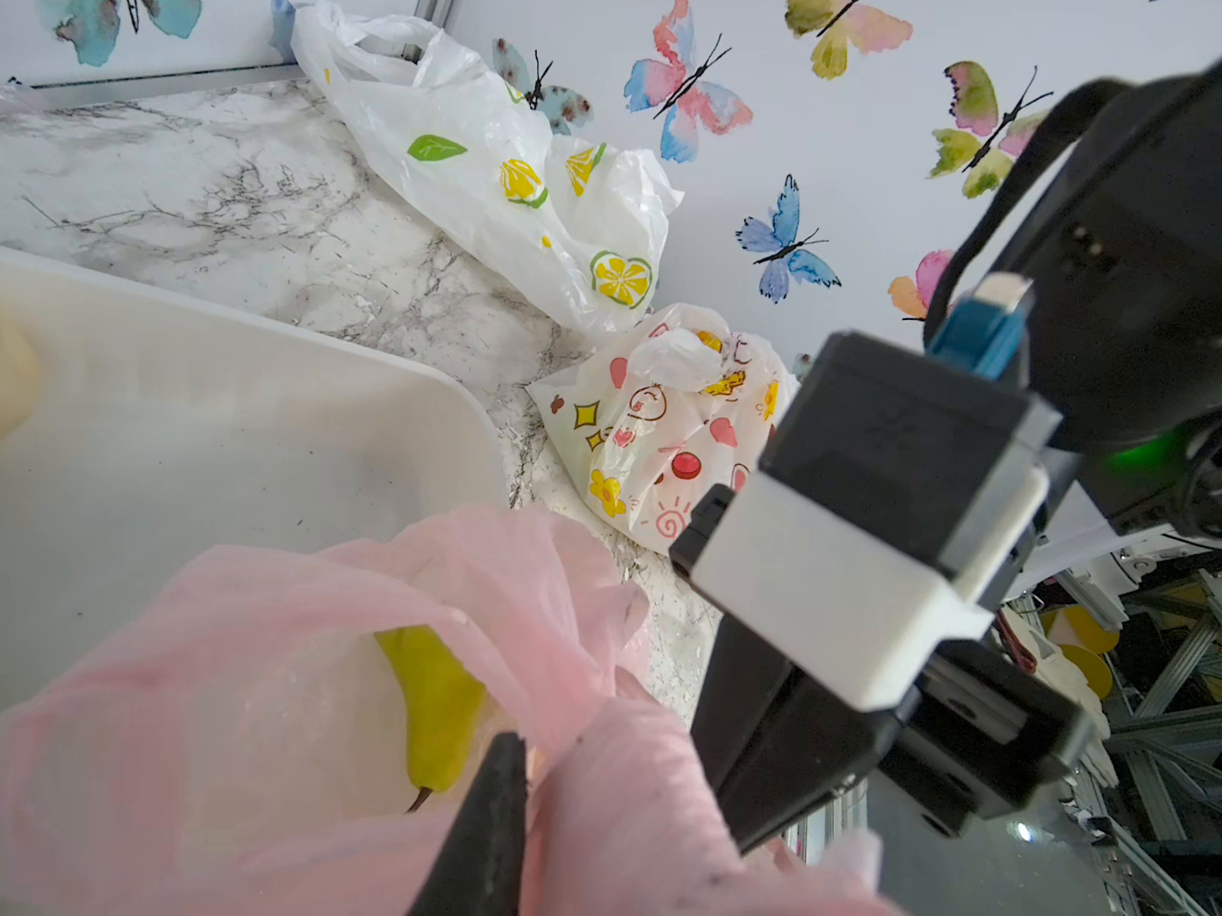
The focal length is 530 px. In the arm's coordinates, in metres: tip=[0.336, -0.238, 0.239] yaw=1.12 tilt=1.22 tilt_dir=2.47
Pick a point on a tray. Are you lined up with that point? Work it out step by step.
Tray: at (216, 432)
Where the gripper would land if it went straight down: (315, 854)
Offset right in the image ≈ -0.111 m
Offset up in the image ≈ 0.184 m
Image right, in the arm's axes = (cos(yaw), sin(yaw)) = (cos(1.12), sin(1.12)) = (0.436, 0.900)
Image up, in the arm's axes = (-sin(yaw), cos(yaw)) = (-0.900, 0.436)
Move = offset right * image right + offset up * image up = -0.111 * (0.436, 0.900) + 0.184 * (-0.900, 0.436) = (-0.214, -0.020) m
New position = tip + move = (0.336, -0.238) + (-0.214, -0.020) = (0.122, -0.258) m
Distance to move = sqrt((-0.214)^2 + (-0.020)^2) = 0.215 m
Lined up (within 0.02 m)? 0.215 >= 0.02, so no
